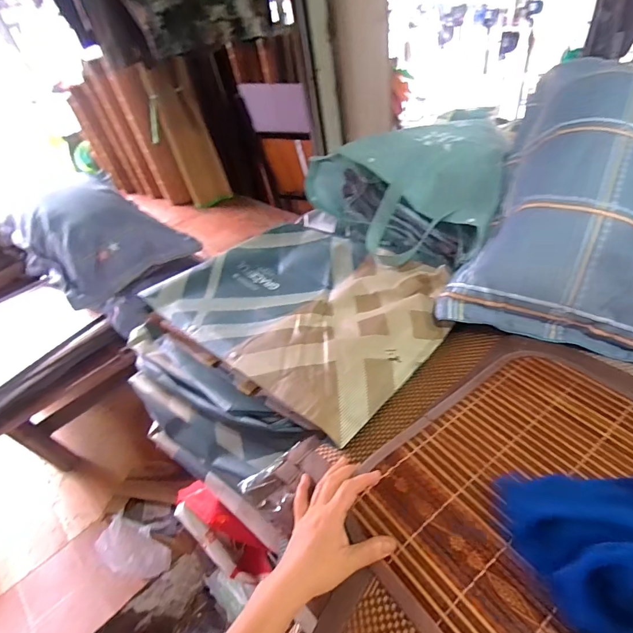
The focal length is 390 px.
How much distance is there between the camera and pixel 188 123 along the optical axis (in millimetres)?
1839

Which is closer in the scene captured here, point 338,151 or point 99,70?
point 338,151

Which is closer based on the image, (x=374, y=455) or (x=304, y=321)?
(x=374, y=455)

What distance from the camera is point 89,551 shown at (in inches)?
46.40

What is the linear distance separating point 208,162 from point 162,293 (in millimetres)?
1287

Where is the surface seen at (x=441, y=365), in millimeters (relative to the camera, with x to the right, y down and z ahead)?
(199, 80, 589)

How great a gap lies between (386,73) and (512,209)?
676 mm

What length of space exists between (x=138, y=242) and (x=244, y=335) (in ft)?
2.24

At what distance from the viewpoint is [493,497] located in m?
0.39

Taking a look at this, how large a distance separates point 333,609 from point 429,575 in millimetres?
106

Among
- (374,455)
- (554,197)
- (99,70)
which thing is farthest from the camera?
(99,70)

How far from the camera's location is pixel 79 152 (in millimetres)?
2390

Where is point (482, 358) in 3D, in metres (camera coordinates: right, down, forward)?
(0.263, 0.069, 0.582)

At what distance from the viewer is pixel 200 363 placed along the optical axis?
732 millimetres

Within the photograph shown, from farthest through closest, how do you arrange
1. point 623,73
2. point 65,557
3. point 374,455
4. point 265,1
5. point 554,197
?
point 265,1, point 65,557, point 623,73, point 554,197, point 374,455

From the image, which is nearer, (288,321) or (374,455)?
(374,455)

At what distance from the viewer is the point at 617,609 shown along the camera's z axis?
27.2 centimetres

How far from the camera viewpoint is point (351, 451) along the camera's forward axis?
48.6cm

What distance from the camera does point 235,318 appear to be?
744mm

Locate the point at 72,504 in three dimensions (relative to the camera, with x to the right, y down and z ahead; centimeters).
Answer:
(-81.9, 64.5, 133.4)

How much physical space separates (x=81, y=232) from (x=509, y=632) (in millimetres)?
1254

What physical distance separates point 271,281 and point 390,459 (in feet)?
1.63

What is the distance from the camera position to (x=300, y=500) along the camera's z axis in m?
0.45
